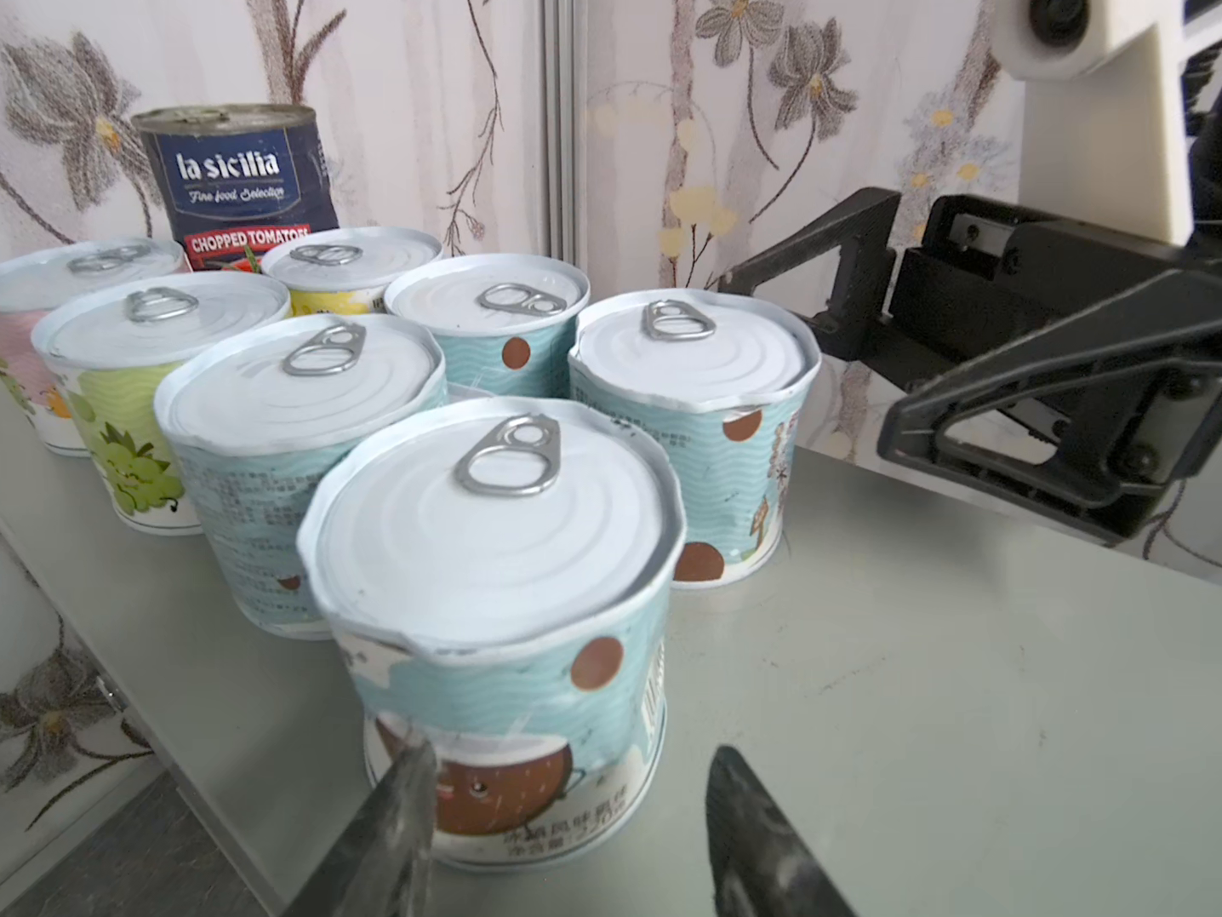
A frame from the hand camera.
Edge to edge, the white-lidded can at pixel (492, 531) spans 5.6 cm.
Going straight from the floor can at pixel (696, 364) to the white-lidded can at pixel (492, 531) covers 8.2 cm.
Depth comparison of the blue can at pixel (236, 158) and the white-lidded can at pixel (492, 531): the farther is the blue can.
